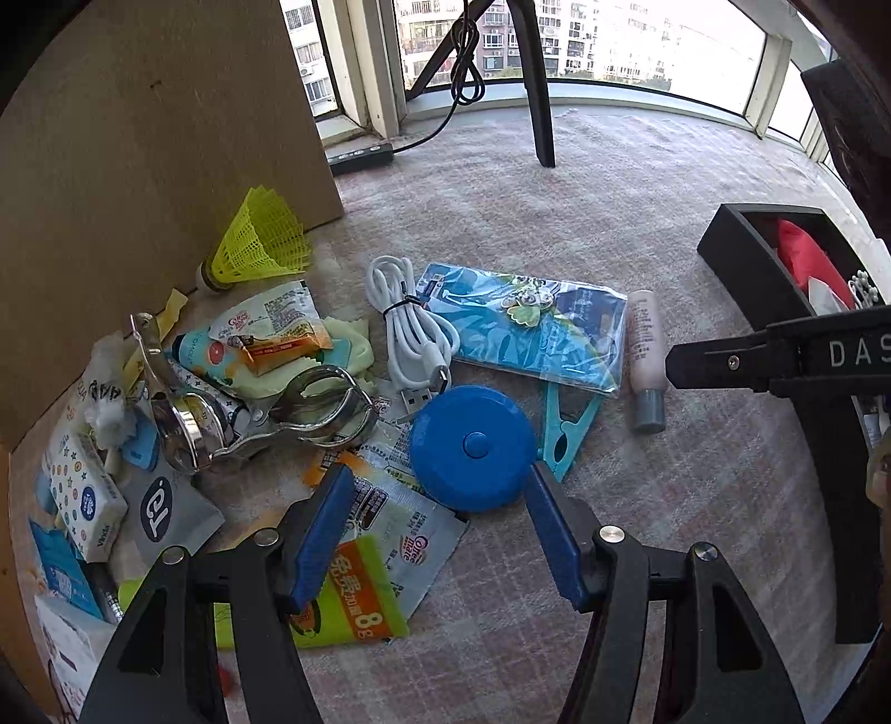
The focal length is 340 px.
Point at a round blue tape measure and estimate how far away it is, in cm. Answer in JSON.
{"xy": [471, 441], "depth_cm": 12.5}
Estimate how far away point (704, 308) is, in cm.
16.3
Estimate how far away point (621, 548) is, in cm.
6.7
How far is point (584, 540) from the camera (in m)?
0.07
